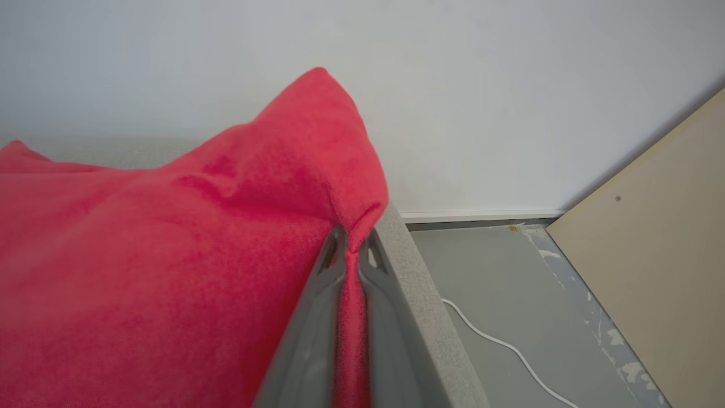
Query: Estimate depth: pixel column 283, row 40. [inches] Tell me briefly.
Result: In camera coordinates, pixel column 283, row 40 has a depth of 10.3 inches.
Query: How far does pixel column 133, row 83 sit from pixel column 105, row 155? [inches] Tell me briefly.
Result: A string stretched from pixel column 105, row 155 to pixel column 133, row 83 would measure 3.9 inches.
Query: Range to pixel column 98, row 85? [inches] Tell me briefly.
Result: The distance between the lens and pixel column 98, row 85 is 9.8 inches.
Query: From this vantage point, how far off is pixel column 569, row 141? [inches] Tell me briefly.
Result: From where the picture was taken, pixel column 569, row 141 is about 19.2 inches away.
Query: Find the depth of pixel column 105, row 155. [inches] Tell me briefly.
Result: The distance between the lens and pixel column 105, row 155 is 11.8 inches.
